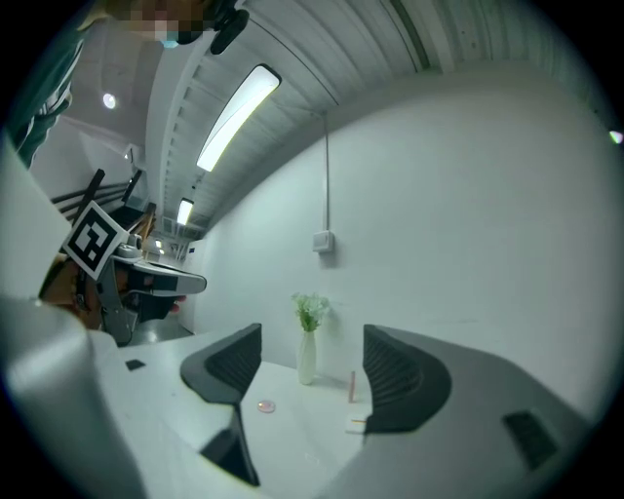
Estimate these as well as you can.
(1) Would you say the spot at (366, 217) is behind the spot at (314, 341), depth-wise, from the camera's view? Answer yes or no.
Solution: Yes
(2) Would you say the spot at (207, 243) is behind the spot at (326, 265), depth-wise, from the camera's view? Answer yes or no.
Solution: Yes
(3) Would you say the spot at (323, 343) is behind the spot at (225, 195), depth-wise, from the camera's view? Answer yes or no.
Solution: No
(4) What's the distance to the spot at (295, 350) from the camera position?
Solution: ~63.5 cm
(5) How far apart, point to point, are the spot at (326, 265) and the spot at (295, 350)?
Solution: ~44.1 cm
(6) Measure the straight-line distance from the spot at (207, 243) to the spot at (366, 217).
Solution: ~305.8 cm
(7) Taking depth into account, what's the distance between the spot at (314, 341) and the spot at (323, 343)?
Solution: ~8.5 cm
